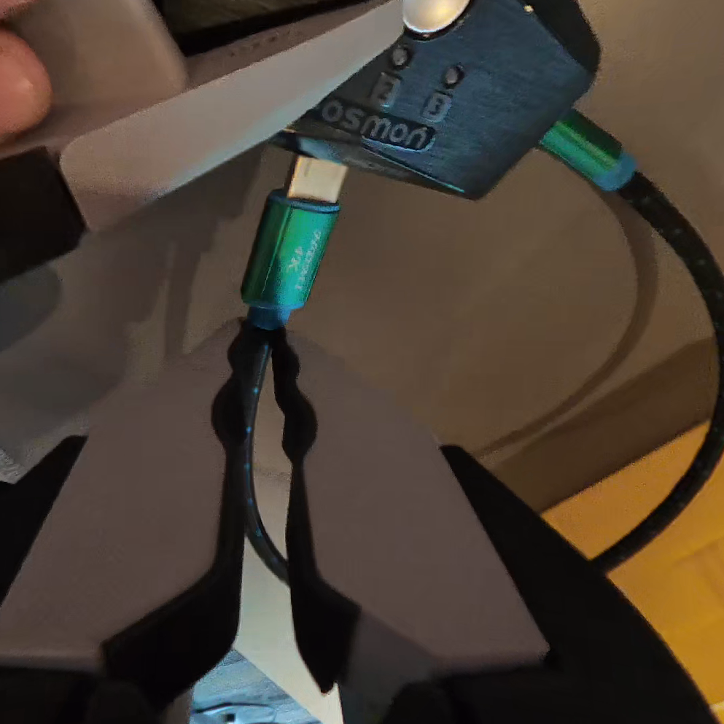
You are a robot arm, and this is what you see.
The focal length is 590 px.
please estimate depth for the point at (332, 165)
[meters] 0.128 meters.
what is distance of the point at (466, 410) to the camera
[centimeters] 25.3 centimeters.
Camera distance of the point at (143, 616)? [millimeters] 63 millimeters.
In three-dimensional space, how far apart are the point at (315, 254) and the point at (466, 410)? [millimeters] 137 millimeters.
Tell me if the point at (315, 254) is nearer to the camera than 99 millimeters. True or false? False.
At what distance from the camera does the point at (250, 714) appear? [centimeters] 236.7 centimeters.
